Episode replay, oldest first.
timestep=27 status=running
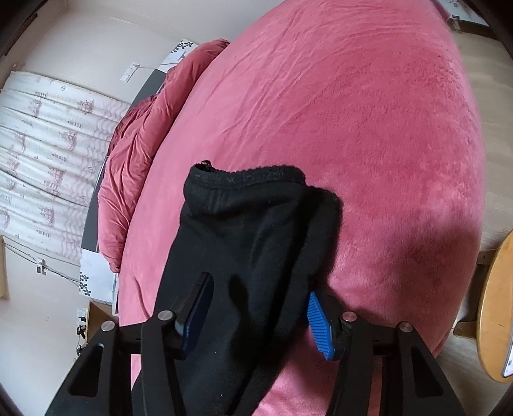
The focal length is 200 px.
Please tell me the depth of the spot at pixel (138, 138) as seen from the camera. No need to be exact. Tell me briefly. Depth: 97 cm.
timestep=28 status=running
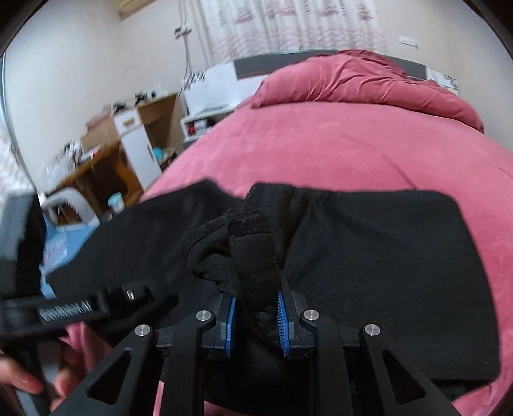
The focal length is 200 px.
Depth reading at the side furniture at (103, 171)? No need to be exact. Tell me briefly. 117 cm or so.
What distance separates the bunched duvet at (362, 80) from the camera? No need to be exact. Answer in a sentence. It's 82 cm away.
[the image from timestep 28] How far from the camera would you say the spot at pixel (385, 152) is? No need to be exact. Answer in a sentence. The depth is 34 cm.
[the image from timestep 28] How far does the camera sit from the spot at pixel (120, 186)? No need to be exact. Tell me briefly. Roughly 119 cm.
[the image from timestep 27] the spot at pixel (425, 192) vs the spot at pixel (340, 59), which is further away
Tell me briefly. The spot at pixel (340, 59), I'd say.
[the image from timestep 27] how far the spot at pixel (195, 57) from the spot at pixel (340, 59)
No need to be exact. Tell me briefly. Best guess: 125 cm.
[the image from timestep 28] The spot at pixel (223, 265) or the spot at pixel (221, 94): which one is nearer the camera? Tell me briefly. Looks like the spot at pixel (223, 265).
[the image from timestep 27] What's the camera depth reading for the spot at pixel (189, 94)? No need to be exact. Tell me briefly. Estimated at 98 cm.
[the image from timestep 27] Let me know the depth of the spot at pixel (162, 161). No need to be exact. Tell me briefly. 67 cm.
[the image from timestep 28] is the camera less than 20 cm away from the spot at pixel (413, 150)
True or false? false
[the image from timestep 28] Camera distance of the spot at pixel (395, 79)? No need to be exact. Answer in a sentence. I'd estimate 78 cm.
